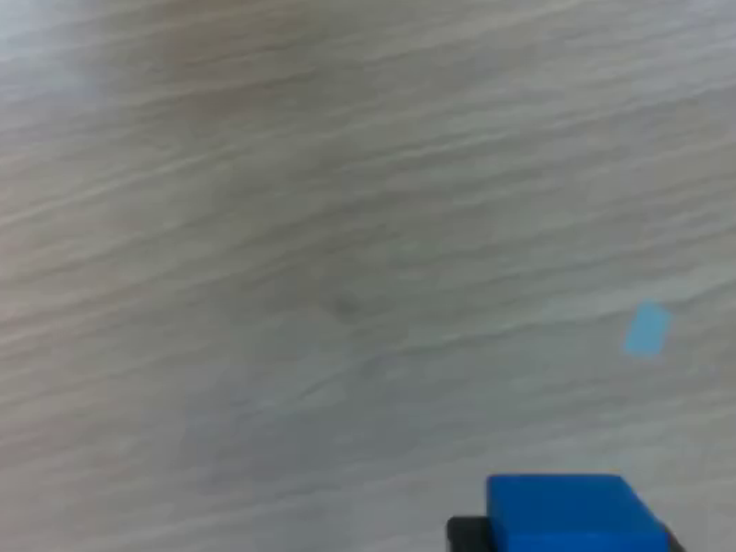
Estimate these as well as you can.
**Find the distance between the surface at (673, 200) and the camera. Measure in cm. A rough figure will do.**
Looks like 24 centimetres.

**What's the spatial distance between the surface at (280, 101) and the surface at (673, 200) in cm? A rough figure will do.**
Approximately 11 centimetres.

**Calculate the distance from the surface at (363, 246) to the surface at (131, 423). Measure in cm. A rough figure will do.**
Estimated: 8 centimetres.

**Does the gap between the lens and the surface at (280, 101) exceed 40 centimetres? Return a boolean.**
false

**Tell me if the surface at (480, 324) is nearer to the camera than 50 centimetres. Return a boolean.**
true

